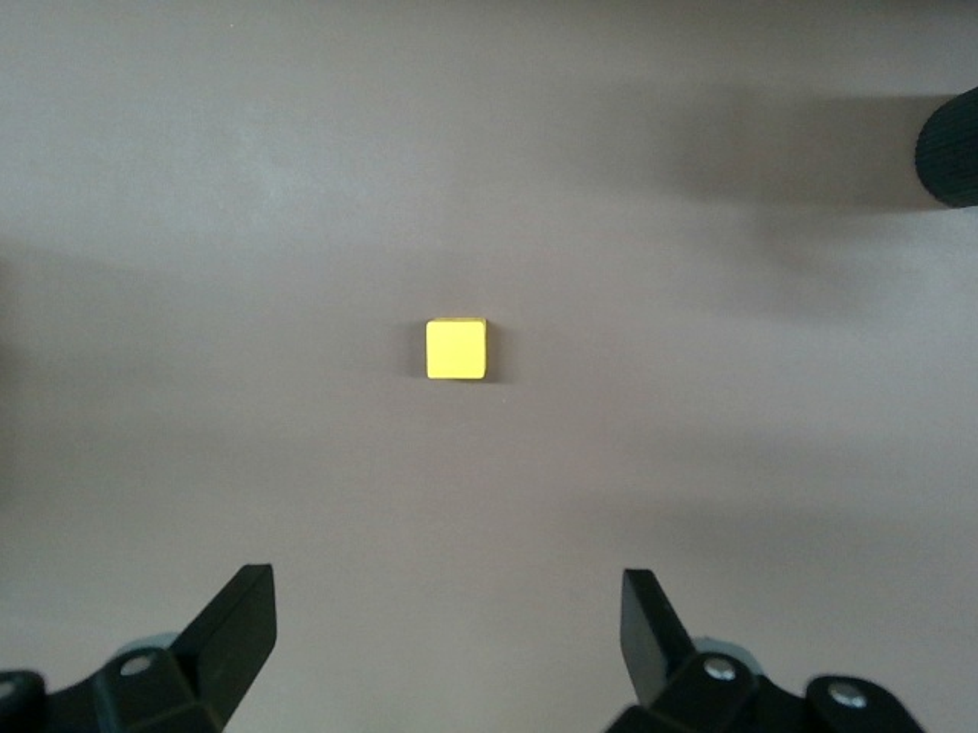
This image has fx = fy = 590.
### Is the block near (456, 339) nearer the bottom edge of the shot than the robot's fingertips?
no

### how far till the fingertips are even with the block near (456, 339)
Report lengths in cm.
34.8 centimeters

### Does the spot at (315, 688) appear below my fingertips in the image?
yes

